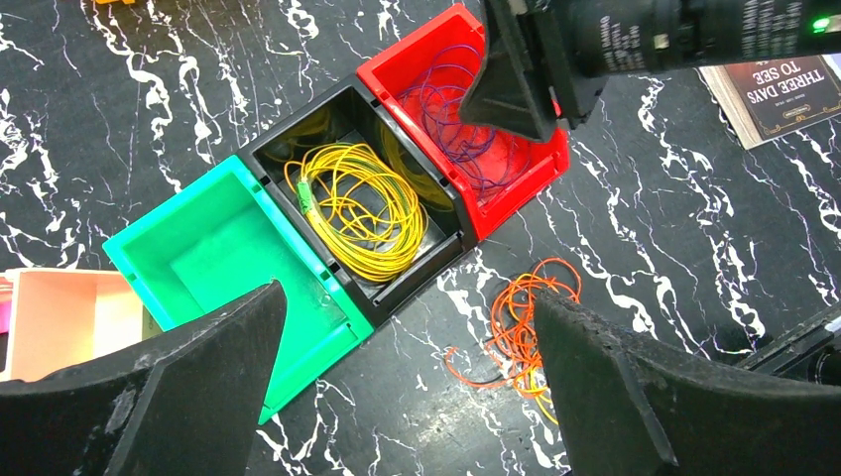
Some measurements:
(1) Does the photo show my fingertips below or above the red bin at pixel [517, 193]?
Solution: below
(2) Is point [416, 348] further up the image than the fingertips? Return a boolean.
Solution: false
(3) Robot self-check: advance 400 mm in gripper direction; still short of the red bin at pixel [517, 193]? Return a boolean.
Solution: false
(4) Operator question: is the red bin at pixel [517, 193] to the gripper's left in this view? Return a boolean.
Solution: false
